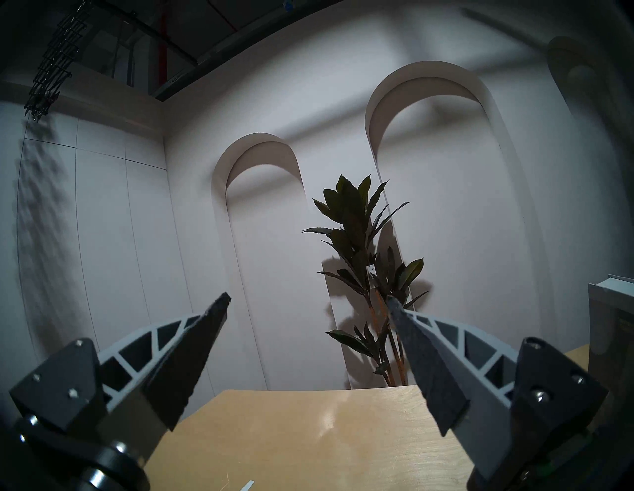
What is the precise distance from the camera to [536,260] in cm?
122.7

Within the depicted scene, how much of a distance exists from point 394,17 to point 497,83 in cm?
84.0

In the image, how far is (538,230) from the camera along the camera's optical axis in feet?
3.749

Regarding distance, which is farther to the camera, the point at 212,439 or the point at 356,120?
the point at 356,120

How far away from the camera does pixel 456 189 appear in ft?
4.775

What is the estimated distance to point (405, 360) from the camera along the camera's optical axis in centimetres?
137.5

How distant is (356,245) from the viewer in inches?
52.06

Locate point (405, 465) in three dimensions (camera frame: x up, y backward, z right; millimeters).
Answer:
(-377, -338, 161)

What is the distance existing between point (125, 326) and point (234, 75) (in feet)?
6.809

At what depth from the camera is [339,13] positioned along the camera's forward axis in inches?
59.87

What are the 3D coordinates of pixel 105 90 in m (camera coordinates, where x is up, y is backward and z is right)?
(1.227, -1.524, -1.634)

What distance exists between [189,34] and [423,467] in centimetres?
479.4

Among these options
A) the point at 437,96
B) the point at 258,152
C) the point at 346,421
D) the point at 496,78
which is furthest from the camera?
the point at 258,152

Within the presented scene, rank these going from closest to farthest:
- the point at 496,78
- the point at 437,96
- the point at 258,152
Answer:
1. the point at 496,78
2. the point at 437,96
3. the point at 258,152

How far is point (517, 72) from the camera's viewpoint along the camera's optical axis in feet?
3.663

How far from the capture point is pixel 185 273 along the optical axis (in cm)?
198.7

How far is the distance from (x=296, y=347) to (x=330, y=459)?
1498 millimetres

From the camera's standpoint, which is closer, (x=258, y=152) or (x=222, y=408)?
(x=222, y=408)

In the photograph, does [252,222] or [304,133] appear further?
[252,222]

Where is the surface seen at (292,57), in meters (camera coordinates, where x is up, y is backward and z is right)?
(1.404, -1.659, -0.135)

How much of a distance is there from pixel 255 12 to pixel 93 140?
3040 mm

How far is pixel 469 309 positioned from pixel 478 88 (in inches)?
55.36

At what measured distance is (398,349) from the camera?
4.463ft
